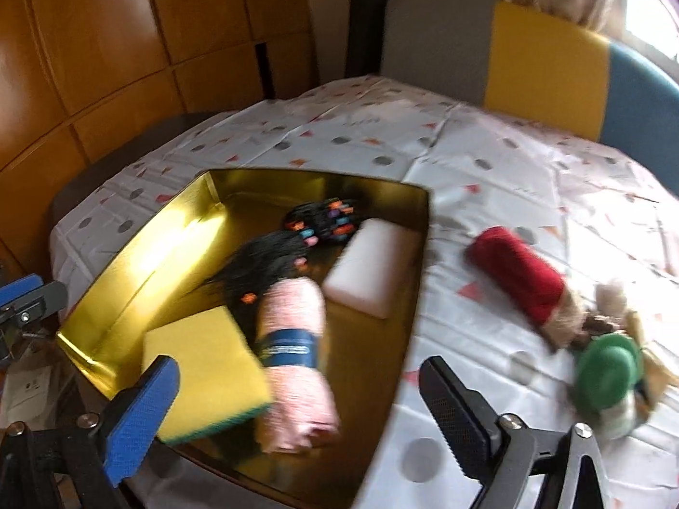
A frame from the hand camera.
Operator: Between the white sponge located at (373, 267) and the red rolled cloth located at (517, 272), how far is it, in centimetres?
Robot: 13.8 centimeters
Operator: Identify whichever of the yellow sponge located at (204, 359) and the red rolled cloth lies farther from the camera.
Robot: the red rolled cloth
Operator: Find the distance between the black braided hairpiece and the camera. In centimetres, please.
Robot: 23.7 centimeters
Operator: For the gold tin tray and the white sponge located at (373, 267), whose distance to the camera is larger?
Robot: the gold tin tray
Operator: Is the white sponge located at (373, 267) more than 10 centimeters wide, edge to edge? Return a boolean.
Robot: false
